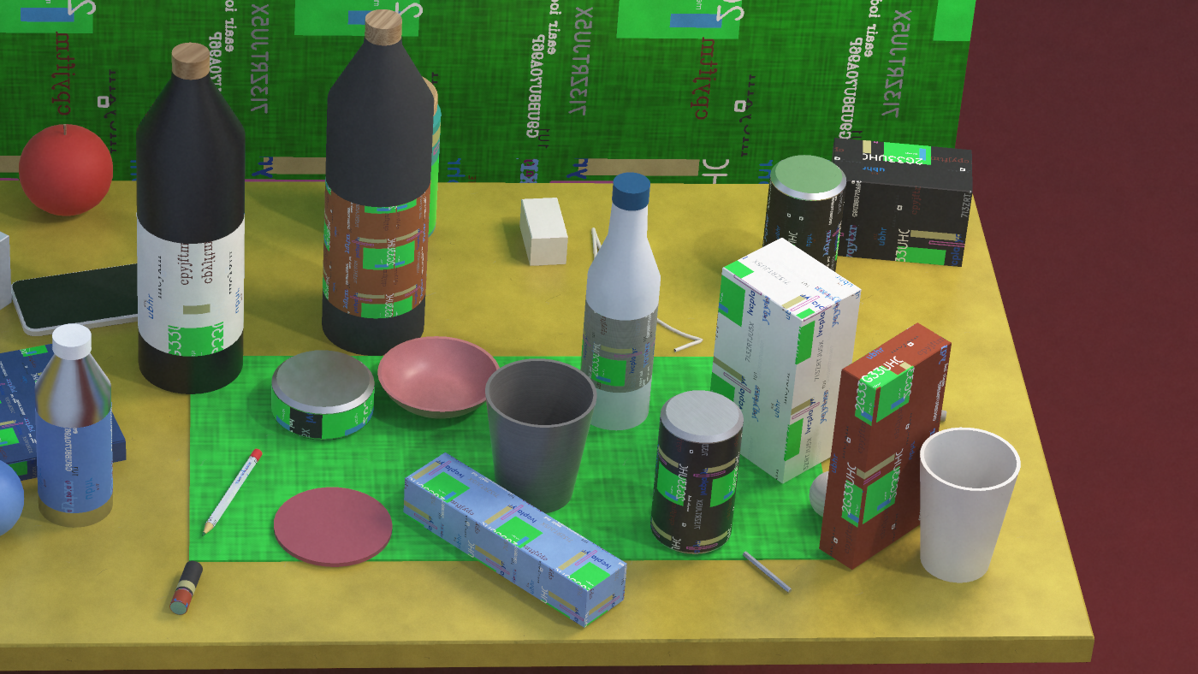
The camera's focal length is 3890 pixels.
1. how far away is the cup at (963, 500) from the camera in this shot
Depth: 3.06 m.
2. Judge whether the box at (543, 232) lies more than 2 m away from the camera. Write 1 for yes and 0 for no.
1
3. how far away is the battery at (186, 588) from the camera in this shot
It's 3.04 m away.
4. Depth-wise, pixel (72, 207) or pixel (964, 129): which comes first?
The nearer one is pixel (72, 207).
5. Can you measure the cup at (963, 500) to the box at (543, 232)?
Around 0.54 m, point to point.
